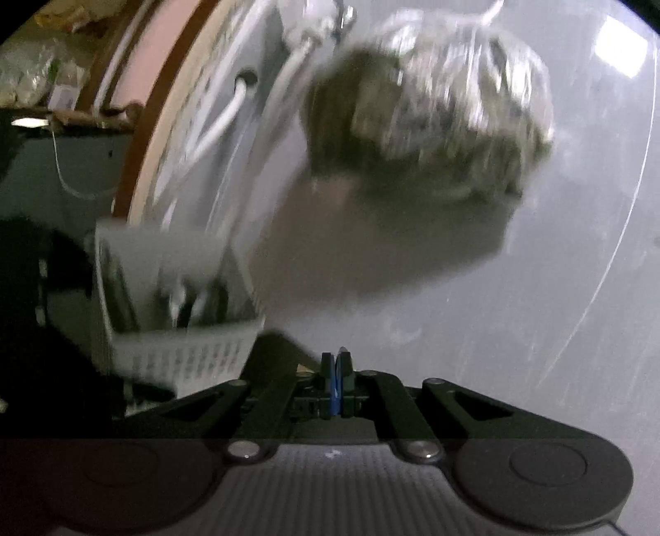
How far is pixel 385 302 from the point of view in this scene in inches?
16.56

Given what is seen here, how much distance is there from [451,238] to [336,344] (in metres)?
0.226

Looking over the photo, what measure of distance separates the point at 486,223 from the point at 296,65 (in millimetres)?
322

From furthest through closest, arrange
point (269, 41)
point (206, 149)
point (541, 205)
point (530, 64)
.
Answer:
point (269, 41) > point (206, 149) > point (541, 205) > point (530, 64)

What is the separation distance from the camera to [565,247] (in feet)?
0.997

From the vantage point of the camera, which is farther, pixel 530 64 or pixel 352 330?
pixel 352 330

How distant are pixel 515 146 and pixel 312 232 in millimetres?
314

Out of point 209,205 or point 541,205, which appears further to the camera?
point 209,205

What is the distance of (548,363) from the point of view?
32.2 centimetres

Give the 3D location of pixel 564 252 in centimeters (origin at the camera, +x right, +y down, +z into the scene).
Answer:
(28.7, -4.0, 30.6)

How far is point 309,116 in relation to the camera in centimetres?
27.2

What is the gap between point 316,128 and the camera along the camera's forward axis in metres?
0.274

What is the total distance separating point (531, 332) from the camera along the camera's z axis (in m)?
0.333

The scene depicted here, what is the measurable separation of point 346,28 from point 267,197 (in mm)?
309

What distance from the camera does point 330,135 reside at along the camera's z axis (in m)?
0.273

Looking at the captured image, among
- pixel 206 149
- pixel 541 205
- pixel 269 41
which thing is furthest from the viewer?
pixel 269 41

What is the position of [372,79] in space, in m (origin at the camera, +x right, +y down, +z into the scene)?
(0.034, -0.181, 0.227)

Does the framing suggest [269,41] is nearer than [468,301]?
No

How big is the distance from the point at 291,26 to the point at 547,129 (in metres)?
0.384

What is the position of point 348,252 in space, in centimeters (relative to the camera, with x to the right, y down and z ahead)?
(2.1, -4.5, 43.9)

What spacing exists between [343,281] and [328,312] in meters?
0.054

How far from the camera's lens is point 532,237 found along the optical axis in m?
0.324

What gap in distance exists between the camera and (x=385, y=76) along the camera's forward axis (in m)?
0.223
